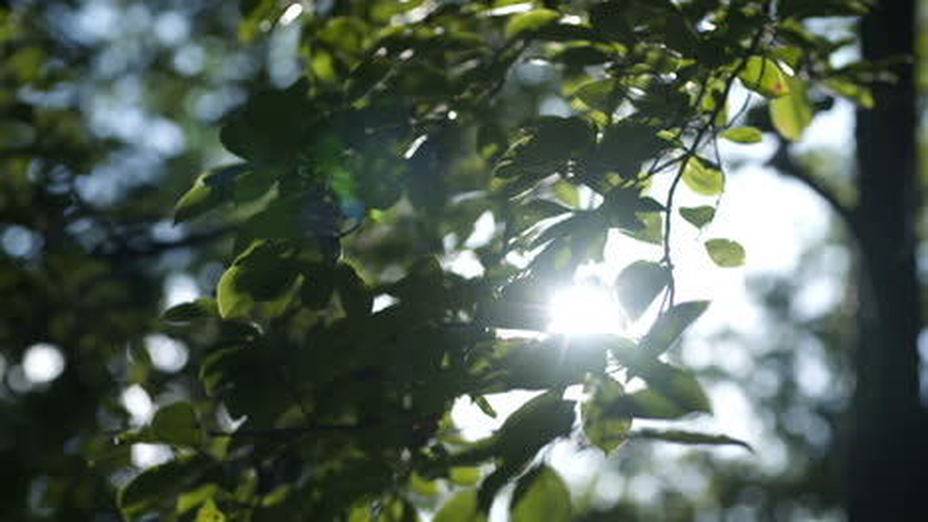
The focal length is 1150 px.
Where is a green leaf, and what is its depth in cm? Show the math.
Pixel: (689, 437)
Opposite edges: (629, 433), (752, 449)
Apparent size = sqrt((752 - 629)^2 + (449 - 433)^2) = 124 px
Real size: about 9.5 cm
Depth = focal length * real size / apparent size = 1150 * 9.5 / 124 = 88.1 cm
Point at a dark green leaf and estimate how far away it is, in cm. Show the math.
Pixel: (601, 417)
Opposite edges: (603, 380), (605, 453)
Apparent size = sqrt((605 - 603)^2 + (453 - 380)^2) = 73 px
Real size: about 5.3 cm
Depth = focal length * real size / apparent size = 1150 * 5.3 / 73 = 83.5 cm
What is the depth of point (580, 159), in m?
0.85
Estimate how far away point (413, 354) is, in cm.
83.7
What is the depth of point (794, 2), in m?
0.92
